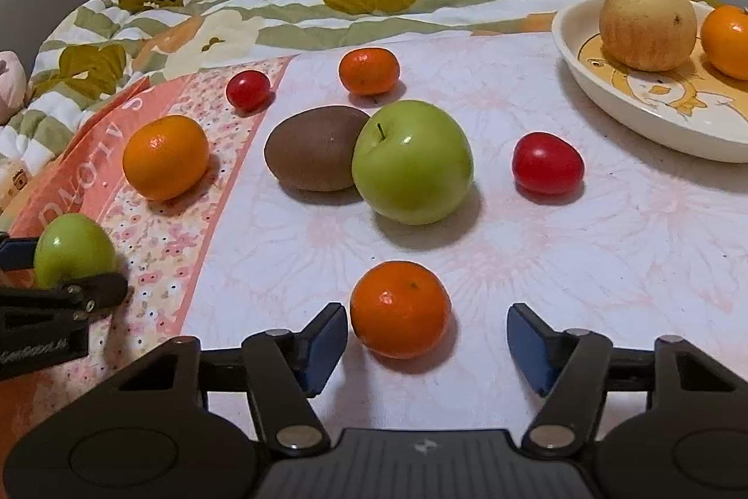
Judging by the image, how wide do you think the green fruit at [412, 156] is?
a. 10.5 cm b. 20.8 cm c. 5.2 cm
c. 5.2 cm
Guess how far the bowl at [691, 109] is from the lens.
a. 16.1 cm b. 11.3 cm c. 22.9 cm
c. 22.9 cm
